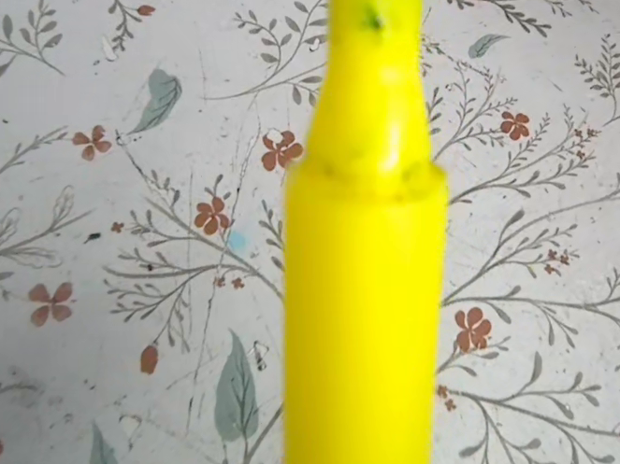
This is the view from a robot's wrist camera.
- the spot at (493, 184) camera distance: 25.7 cm
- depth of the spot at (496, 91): 27.1 cm
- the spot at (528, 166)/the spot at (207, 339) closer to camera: the spot at (207, 339)
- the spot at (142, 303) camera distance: 21.9 cm
